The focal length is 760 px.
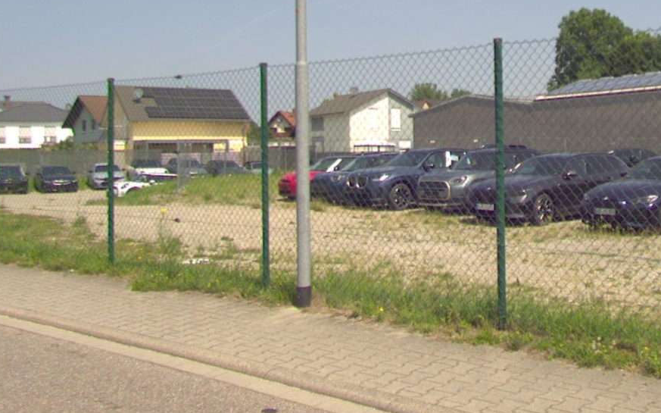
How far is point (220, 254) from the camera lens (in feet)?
43.8

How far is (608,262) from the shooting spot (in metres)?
11.2

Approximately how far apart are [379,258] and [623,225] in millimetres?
4911

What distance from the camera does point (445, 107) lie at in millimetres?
53133

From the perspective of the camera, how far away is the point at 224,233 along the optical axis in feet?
56.5

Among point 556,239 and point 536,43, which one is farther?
point 556,239

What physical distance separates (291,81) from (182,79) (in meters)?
2.06

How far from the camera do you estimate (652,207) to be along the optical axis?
13.4m

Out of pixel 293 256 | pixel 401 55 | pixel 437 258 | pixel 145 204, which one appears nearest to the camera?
pixel 401 55

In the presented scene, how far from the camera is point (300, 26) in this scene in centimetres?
631

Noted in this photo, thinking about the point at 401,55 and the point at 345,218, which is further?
the point at 345,218

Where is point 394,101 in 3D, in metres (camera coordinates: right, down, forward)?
(6.20, -9.83, 72.35)

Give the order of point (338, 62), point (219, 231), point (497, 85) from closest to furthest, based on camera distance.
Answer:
point (497, 85)
point (338, 62)
point (219, 231)

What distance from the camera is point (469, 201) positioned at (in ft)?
54.3

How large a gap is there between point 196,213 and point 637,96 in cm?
2612

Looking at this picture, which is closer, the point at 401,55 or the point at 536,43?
the point at 536,43

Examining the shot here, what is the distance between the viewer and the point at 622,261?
11043 millimetres

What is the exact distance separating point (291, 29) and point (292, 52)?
196 millimetres

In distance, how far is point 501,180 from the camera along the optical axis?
17.3ft

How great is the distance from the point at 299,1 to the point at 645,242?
9327mm

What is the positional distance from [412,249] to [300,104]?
24.3 feet

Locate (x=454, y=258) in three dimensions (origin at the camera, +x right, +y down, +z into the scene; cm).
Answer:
(200, 82, 1207)

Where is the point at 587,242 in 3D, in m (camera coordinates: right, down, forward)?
(4.66, 0.66, 13.32)
